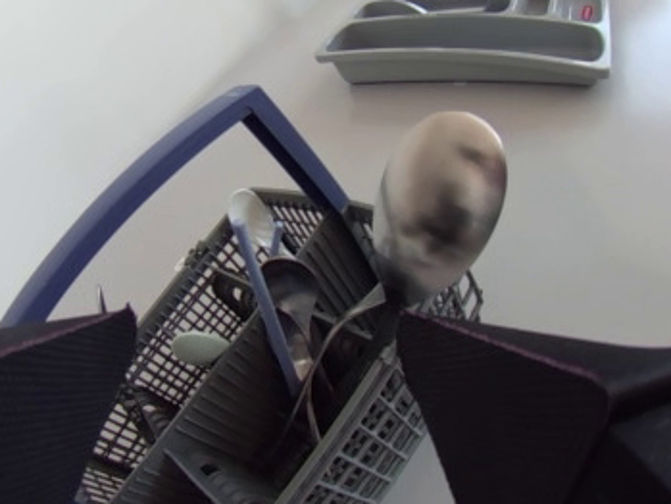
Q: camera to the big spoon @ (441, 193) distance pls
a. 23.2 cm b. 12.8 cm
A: b
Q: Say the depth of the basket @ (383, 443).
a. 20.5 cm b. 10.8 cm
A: a
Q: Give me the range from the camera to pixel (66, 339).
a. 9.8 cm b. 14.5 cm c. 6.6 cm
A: c
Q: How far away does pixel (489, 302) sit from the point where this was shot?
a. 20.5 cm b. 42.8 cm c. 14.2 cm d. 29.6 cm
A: d
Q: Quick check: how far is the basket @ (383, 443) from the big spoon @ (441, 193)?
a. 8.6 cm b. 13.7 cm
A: b
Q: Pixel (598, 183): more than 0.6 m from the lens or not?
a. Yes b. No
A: b
